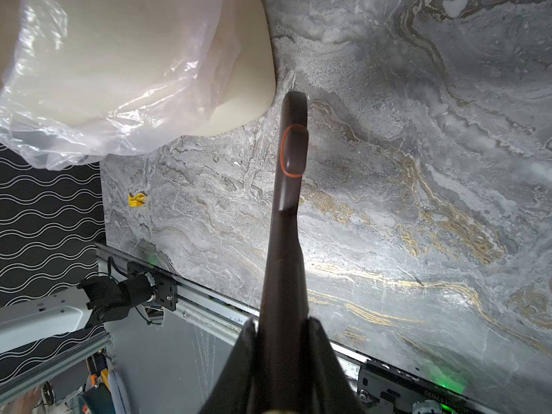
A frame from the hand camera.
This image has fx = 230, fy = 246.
Q1. Find out if the surface at (519, 137) is farther than 10 cm from the camera
(yes/no)
A1. Yes

Q2. From this vantage point, how far off is the surface at (509, 60)? No need to be exact.
A2. Approximately 21 cm

Q3. Which is the more faraway one, the surface at (9, 93) or the surface at (508, 228)?
A3. The surface at (508, 228)

Q4. I need the actual distance from the surface at (126, 181) to the surface at (508, 228), not the on-screen one. No need to be exact.
A4. Approximately 73 cm

Q5. If you measured from the camera, would the surface at (126, 181) or the surface at (450, 235) be closer?
A5. The surface at (450, 235)

Q6. What's the z-distance of the surface at (442, 180) from the camera? No need to be exact.
A6. Approximately 25 cm

